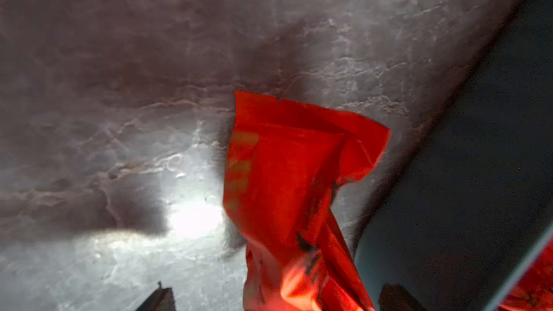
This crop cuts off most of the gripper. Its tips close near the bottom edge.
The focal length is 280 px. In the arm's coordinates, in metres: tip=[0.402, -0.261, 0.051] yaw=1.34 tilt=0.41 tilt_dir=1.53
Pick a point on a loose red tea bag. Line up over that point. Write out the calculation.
Loose red tea bag: pixel (293, 218)
Where the gripper would land: (278, 300)
Error right in the image: about 0.005 m
Error up in the image: about 0.031 m
Image right, in the arm's axes = (cos(yaw), sin(yaw)) = (cos(1.34), sin(1.34)) = (0.229, 0.973)
Image up, in the arm's axes = (-sin(yaw), cos(yaw)) = (-0.973, 0.229)
Move = error right * image right + error up * image up = 0.005 * (0.229, 0.973) + 0.031 * (-0.973, 0.229) = (-0.029, 0.012) m
Goal = tip + move = (0.402, -0.261) + (-0.029, 0.012) = (0.373, -0.249) m
Distance to move = sqrt((-0.029)^2 + 0.012^2) = 0.031 m
Lined up already (within 0.02 m)? 0.031 >= 0.02, so no
